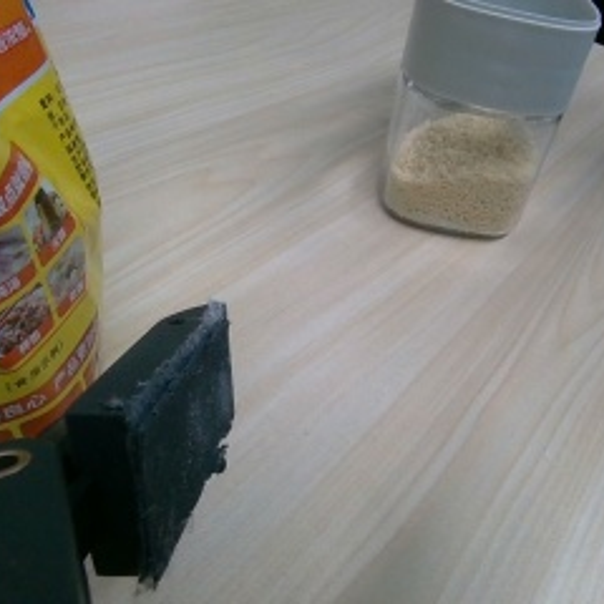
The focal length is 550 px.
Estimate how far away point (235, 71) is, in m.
0.360
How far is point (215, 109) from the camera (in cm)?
31.9
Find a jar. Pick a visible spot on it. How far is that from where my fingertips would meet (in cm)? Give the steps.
Where the fingertips would meet: at (430, 333), depth: about 11.2 cm
Jar: at (497, 56), depth: about 20.6 cm
Forward = object depth - fingertip depth = 20.6 - 11.2 = 9.4 cm
Right of the fingertips: about 3.5 cm
Down from the fingertips: about -9.9 cm
Straight-line distance = sqrt(forward^2 + right^2 + down^2) = sqrt(9.4^2 + 3.5^2 + (-9.9)^2) = 14.1 cm
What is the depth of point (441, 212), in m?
0.262
